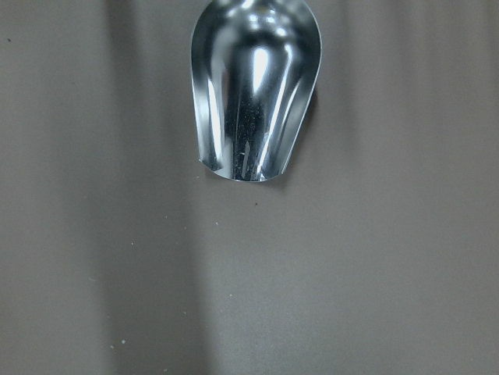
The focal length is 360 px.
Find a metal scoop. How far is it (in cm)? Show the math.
Location: (255, 54)
Endpoints: (193, 90), (312, 90)
Apparent span = 312 - 193 = 119 px
True span: about 9.0 cm
Depth = focal length * true span / apparent span = 360 * 9.0 / 119 = 27.2 cm
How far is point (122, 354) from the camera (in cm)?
31.5
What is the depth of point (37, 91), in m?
0.304
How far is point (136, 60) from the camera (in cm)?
30.3
